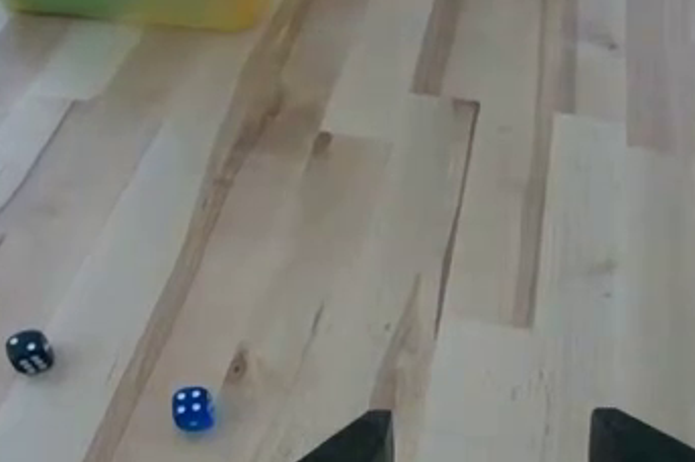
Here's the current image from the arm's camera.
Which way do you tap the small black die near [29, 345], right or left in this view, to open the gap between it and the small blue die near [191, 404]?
Left
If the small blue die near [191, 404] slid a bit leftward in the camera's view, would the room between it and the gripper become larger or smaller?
Larger
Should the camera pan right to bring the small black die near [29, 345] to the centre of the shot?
No
